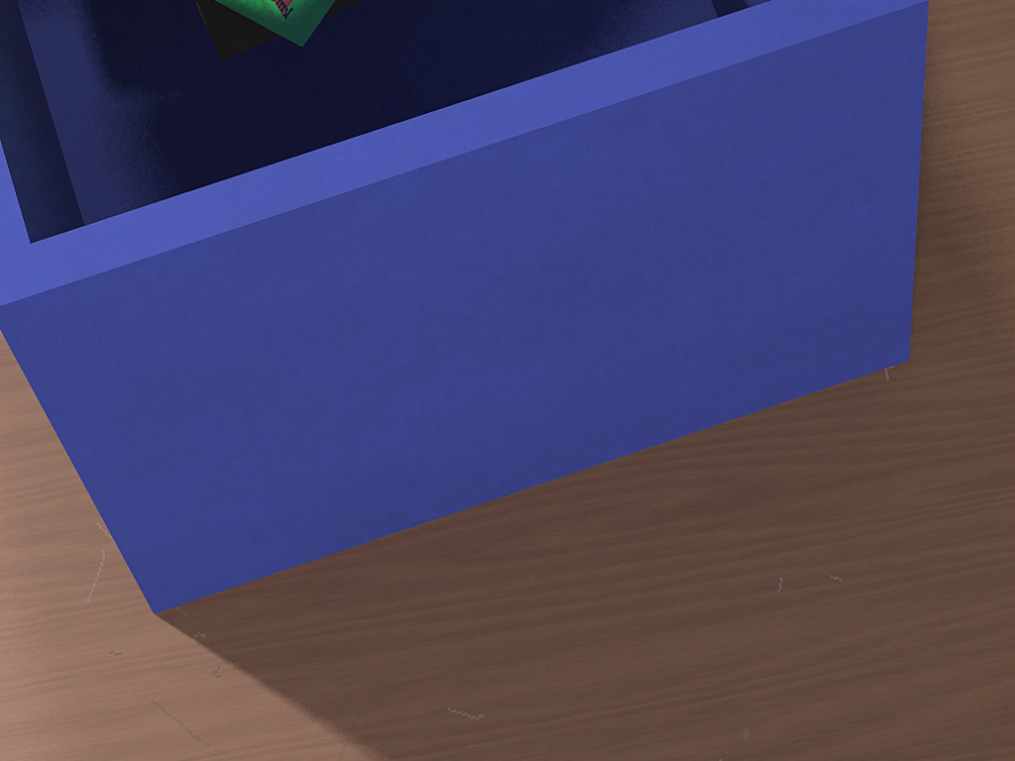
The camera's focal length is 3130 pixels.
Say the depth of the spot at pixel column 924, row 146.
=> 0.817 m
Say the depth of the spot at pixel column 793, row 232.
=> 0.709 m
Say the depth of the spot at pixel column 209, row 176.
=> 0.829 m
Say the depth of the spot at pixel column 563, row 307.
=> 0.706 m
Say the depth of the spot at pixel column 548, row 66.
=> 0.834 m
Say the depth of the spot at pixel column 237, row 85.
=> 0.840 m
In this photo, does the spot at pixel column 982, row 19 lie less than 2 m from the point the shot was taken from? Answer yes or no.
=> yes
